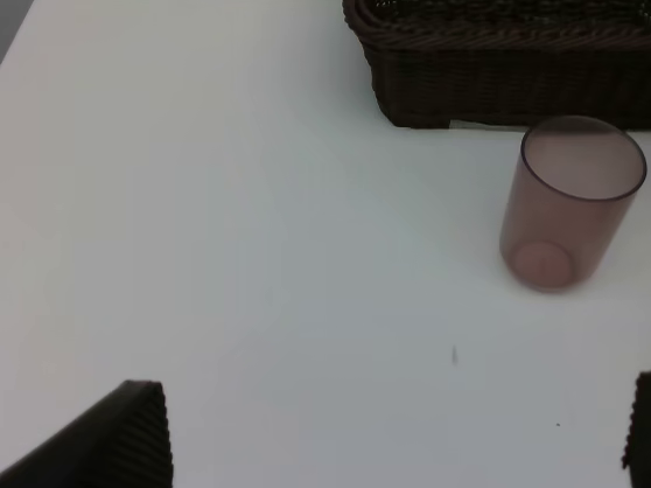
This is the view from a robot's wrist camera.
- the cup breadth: 6.4 cm
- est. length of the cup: 10.5 cm
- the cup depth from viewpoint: 37.7 cm
